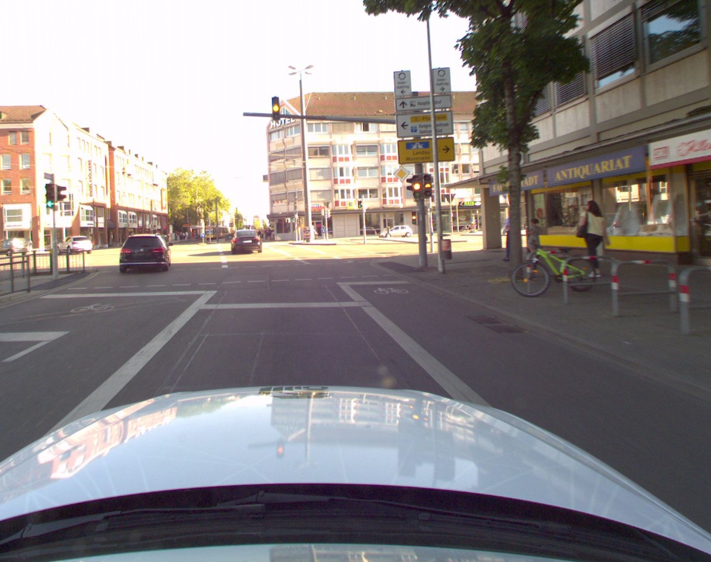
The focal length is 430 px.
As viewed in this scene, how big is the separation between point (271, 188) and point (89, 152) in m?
28.4

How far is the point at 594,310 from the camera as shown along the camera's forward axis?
7151 millimetres

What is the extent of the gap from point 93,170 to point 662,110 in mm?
68707

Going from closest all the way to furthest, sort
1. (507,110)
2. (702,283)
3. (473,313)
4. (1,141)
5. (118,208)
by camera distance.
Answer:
(473,313), (702,283), (507,110), (1,141), (118,208)

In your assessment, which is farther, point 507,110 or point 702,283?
point 507,110

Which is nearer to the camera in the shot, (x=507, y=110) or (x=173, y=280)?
(x=507, y=110)

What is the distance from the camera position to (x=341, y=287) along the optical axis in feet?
34.6

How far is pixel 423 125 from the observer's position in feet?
48.8

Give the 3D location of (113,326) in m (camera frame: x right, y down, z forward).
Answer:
(-3.69, 0.70, 6.12)

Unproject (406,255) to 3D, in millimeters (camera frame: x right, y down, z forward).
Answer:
(2190, -1198, 20052)

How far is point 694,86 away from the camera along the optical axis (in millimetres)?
10684

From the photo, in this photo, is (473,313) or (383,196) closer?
(473,313)

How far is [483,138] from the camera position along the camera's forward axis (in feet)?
40.7

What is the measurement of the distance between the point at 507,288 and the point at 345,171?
183 feet

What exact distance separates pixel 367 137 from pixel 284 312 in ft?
178

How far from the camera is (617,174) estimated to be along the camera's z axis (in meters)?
13.2

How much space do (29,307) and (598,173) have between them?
13402 millimetres

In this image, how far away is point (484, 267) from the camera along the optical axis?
534 inches

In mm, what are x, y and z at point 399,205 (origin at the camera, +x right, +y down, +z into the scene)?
(5764, -10462, 59780)

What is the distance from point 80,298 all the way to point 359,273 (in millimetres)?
7922

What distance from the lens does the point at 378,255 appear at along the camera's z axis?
21022 mm

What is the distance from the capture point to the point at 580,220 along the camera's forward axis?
1059 centimetres

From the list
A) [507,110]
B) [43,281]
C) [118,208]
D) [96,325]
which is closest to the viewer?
[96,325]
